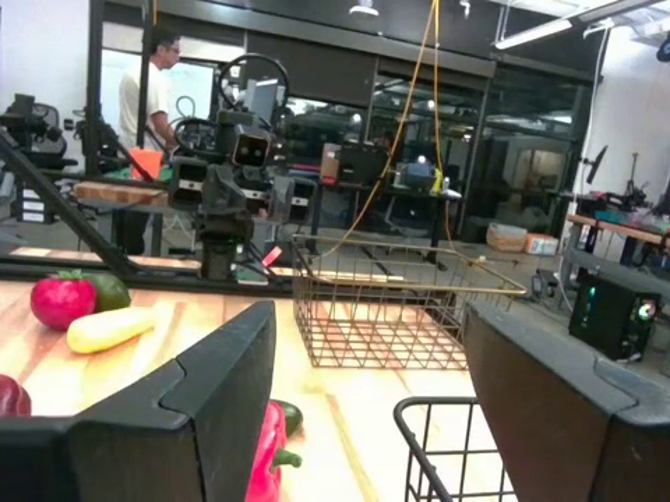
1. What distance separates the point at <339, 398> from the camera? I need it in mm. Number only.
471
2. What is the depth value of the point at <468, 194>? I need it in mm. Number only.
4392
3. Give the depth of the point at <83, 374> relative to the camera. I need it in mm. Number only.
443
